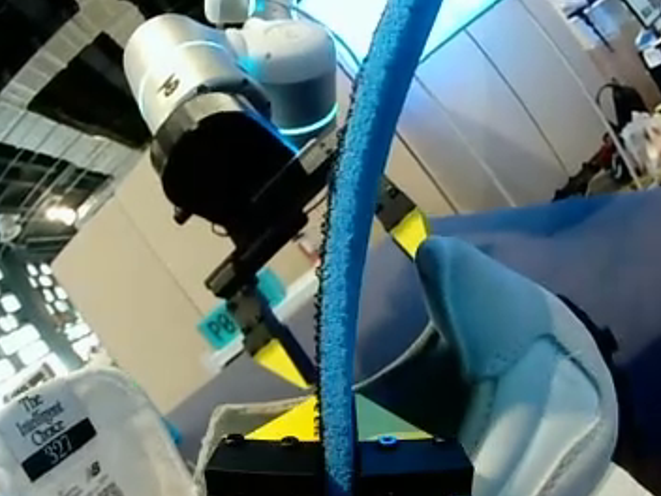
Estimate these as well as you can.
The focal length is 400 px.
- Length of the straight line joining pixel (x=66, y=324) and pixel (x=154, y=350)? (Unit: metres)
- approx 4.24m
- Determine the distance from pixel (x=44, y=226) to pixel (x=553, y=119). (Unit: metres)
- roughly 7.50m
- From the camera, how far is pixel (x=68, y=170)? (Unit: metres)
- It's 5.66m away.
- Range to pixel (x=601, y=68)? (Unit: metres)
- Its depth is about 2.02m.
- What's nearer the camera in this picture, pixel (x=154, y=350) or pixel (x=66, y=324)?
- Going with pixel (x=154, y=350).
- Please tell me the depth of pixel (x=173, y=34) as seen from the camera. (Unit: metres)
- It's about 0.30m away.
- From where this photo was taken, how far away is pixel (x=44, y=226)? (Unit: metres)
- Estimated at 5.77m.
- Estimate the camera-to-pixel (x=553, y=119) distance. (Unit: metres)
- Its depth is about 2.14m.
